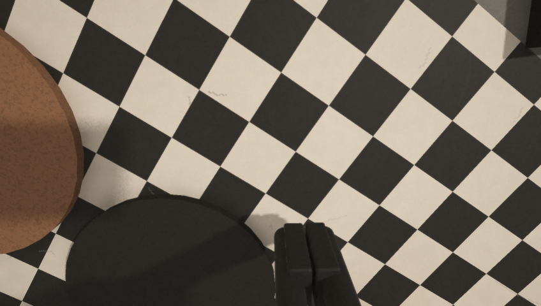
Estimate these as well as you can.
[INFO] tool tip to the coaster located at (168, 257): 58mm
[INFO] tool tip to the spot at (439, 94): 70mm
[INFO] tool tip to the spot at (229, 178): 36mm
[INFO] tool tip to the spot at (187, 234): 47mm
